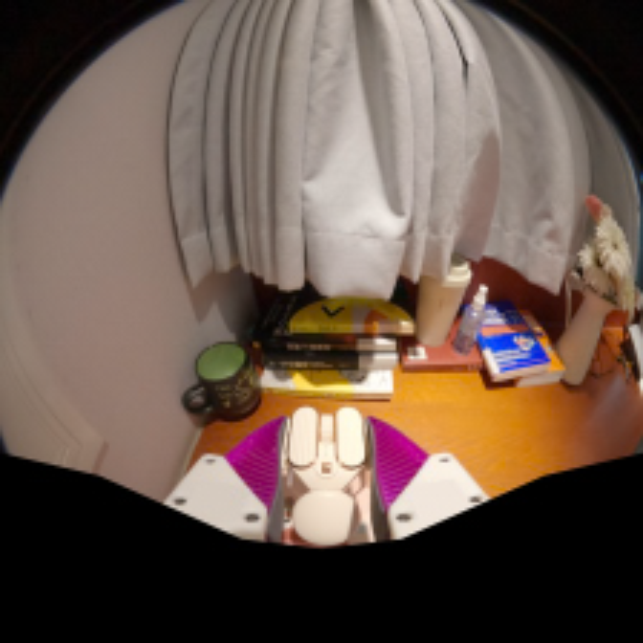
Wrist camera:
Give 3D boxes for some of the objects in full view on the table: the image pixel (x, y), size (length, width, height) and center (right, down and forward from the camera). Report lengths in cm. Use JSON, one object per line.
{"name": "black mug", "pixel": [228, 386], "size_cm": [11.4, 7.7, 9.9], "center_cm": [-14.7, 10.2, 35.3]}

